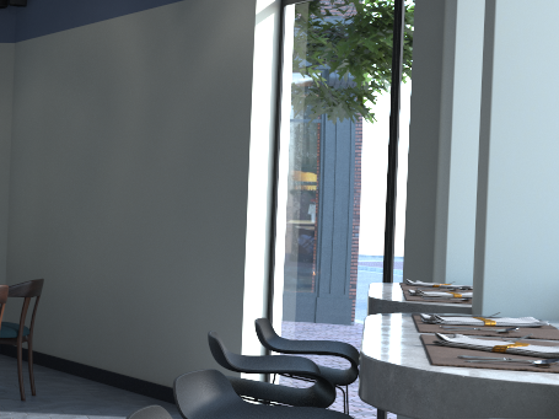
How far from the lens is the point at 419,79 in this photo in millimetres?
5622

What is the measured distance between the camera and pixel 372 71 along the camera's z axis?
6.18 meters

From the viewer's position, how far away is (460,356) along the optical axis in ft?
6.15

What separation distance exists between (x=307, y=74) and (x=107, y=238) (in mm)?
2188

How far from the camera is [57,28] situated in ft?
28.3

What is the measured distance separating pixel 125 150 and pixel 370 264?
2.39m

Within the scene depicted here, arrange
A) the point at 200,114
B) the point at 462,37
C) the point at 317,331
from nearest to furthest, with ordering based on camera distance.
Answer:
the point at 462,37, the point at 317,331, the point at 200,114

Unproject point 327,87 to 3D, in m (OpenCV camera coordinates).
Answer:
(0.27, -0.71, 6.46)

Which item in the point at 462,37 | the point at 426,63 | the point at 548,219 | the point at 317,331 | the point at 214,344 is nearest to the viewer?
the point at 548,219

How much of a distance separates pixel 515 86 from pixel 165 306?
15.3 ft

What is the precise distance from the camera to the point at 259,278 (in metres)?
6.72

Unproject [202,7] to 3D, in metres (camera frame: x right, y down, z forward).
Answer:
(-0.51, -1.31, 7.10)

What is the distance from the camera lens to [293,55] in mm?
6708

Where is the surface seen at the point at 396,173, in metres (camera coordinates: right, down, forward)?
(0.62, -0.19, 6.00)

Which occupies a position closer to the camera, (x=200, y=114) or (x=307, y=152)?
(x=307, y=152)

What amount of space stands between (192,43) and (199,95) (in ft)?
1.19

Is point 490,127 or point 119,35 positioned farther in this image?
point 119,35

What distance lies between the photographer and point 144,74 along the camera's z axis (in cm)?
760

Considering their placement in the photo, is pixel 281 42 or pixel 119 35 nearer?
pixel 281 42

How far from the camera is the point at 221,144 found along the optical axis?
688 centimetres

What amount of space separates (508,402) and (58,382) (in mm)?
6481

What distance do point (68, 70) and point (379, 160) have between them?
131 inches

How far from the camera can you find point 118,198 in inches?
307
